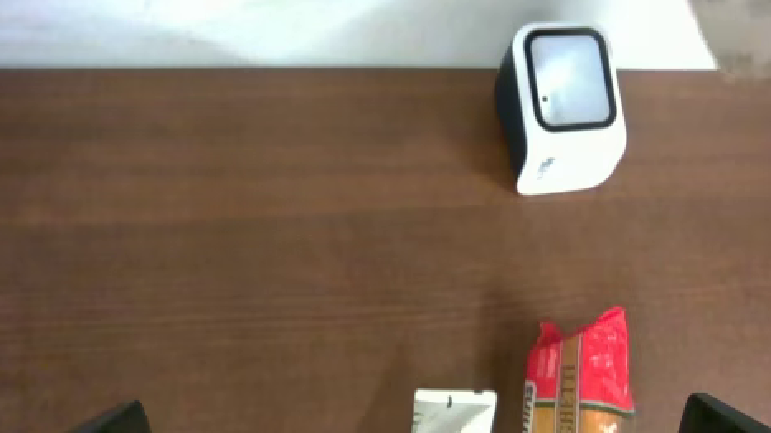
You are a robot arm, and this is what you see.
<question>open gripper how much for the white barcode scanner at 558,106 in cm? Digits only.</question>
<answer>10.3</answer>
